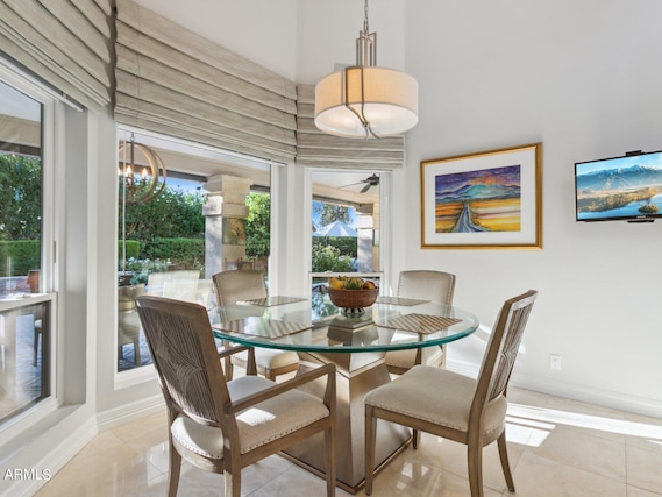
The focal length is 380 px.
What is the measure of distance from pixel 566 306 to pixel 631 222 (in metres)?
0.75

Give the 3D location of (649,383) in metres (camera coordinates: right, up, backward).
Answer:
(2.20, -0.93, -2.57)

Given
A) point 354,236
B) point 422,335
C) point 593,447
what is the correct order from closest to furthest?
point 422,335 → point 593,447 → point 354,236

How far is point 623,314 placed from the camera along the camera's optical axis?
105 inches

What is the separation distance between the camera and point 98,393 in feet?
7.89

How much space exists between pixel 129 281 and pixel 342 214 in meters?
1.98

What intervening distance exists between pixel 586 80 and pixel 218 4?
2.89 meters

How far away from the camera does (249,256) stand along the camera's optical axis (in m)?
3.50

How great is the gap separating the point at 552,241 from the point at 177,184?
2.96m

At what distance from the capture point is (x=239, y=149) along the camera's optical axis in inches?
125

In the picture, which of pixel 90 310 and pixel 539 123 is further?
pixel 539 123

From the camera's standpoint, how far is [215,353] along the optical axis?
130 centimetres

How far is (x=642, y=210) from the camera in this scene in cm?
242

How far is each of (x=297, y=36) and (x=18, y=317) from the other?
3.22m

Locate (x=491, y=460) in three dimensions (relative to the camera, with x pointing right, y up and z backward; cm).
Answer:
(89, -117, -208)

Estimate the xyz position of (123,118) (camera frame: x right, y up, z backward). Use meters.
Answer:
(-1.30, 0.82, -2.42)

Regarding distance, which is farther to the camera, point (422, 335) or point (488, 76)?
point (488, 76)

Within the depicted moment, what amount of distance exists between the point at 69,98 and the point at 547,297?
352cm

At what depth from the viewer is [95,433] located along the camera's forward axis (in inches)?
92.5

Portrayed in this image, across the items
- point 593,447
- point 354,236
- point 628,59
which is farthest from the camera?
point 354,236

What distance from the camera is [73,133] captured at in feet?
7.55

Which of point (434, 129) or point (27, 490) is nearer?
point (27, 490)

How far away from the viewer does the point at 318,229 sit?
3.75 meters
